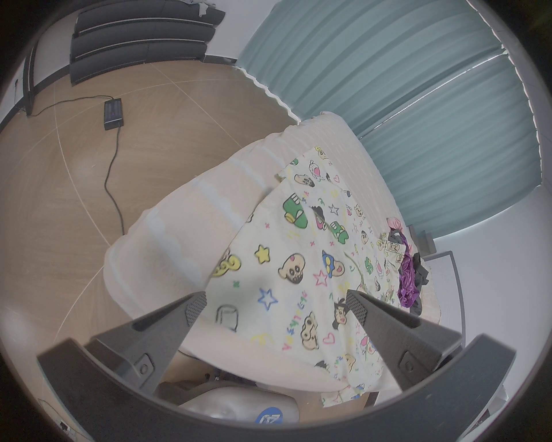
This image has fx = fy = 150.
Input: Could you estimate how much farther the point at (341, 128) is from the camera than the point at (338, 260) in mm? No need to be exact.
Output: ~547 mm
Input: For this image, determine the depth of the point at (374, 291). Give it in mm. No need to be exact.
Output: ~322 mm
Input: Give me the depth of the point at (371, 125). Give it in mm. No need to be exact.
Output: ~1136 mm
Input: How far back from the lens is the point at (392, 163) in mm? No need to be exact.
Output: ~1242 mm
